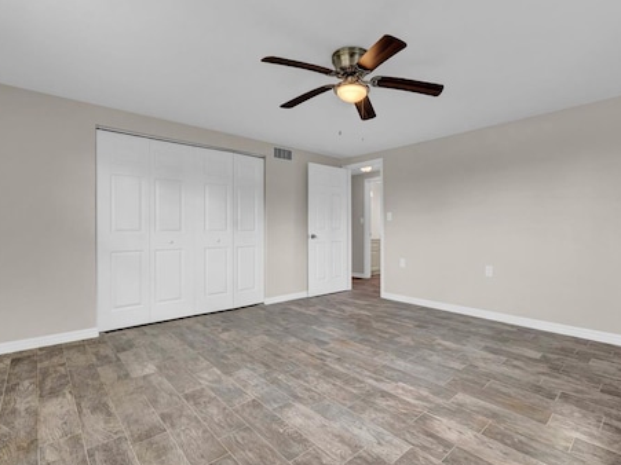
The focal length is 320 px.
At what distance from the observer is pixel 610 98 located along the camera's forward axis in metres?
2.65

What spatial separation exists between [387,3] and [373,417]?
7.61 feet

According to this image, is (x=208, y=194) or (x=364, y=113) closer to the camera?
(x=364, y=113)

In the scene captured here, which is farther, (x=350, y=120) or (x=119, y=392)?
(x=350, y=120)

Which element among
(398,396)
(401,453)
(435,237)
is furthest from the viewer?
(435,237)

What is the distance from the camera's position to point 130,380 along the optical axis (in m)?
2.53

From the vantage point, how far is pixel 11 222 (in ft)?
10.6

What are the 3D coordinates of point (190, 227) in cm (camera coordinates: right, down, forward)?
(-140, -6, 417)

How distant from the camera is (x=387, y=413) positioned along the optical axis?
6.16 feet

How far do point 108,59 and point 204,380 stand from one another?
2.44 meters

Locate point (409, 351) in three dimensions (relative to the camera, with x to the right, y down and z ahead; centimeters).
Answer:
(90, 105, 279)

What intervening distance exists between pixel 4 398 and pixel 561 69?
14.8 ft

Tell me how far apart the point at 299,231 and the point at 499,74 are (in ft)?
11.2

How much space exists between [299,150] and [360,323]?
2.78m

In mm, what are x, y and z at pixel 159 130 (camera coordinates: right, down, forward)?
(-1660, -1167, 3917)

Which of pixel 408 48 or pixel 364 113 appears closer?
pixel 408 48

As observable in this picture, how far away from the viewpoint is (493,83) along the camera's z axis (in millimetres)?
2531

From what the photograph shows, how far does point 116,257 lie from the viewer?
3708 mm

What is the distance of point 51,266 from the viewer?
3.37 m

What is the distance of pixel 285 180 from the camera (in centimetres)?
492

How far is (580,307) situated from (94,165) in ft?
16.6

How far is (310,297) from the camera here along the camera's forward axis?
5115 millimetres

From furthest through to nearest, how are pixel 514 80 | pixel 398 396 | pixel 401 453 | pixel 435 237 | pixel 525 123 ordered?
pixel 435 237, pixel 525 123, pixel 514 80, pixel 398 396, pixel 401 453
